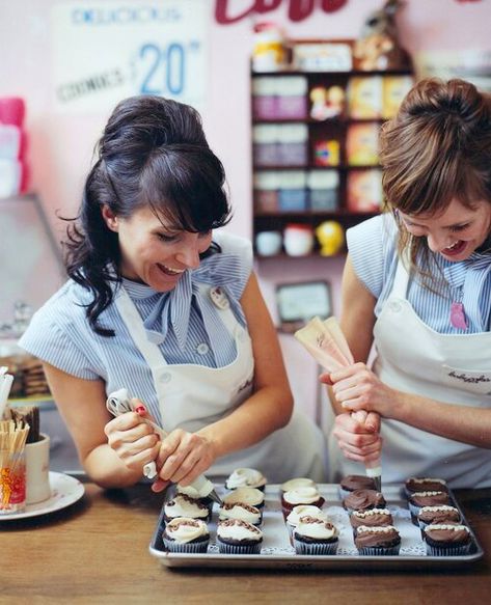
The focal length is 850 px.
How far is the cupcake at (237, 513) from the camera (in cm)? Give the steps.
Opposite edges: (219, 509), (262, 516)
True span: about 9.0 cm
Span in pixels = sqrt((262 - 219)^2 + (516 - 509)^2) = 44 px
Distance from the camera = focal length * true span / span in pixels = 850 * 9.0 / 44 = 173.9 cm
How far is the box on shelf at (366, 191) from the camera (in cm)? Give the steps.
Opposite edges: (365, 169), (365, 213)
True span: about 25.1 cm
Span in pixels = 213 - 169 = 44 px
Distance from the camera = focal length * true span / span in pixels = 850 * 25.1 / 44 = 484.9 cm
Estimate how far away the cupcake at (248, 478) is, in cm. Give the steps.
Opposite edges: (225, 480), (266, 481)
True span: about 9.4 cm
Span in pixels = sqrt((266 - 225)^2 + (481 - 480)^2) = 41 px
Distance from the camera = focal length * true span / span in pixels = 850 * 9.4 / 41 = 194.9 cm
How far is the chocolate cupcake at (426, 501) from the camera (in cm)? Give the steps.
Opposite edges: (410, 516), (448, 492)
True span: about 9.5 cm
Span in pixels = sqrt((448 - 410)^2 + (516 - 492)^2) = 45 px
Distance from the camera = focal length * true span / span in pixels = 850 * 9.5 / 45 = 179.4 cm
